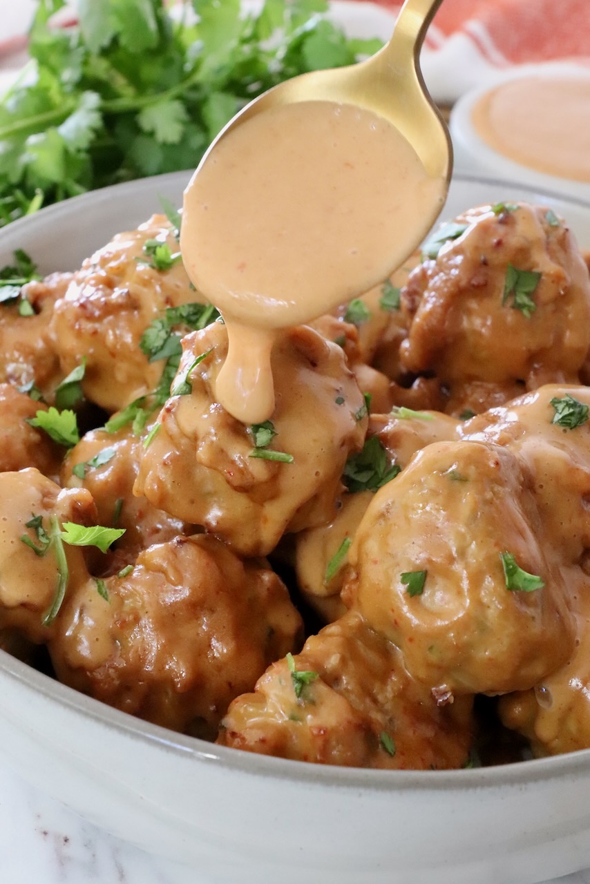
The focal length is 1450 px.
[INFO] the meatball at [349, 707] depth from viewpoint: 237 mm
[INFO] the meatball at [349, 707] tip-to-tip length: 39 mm
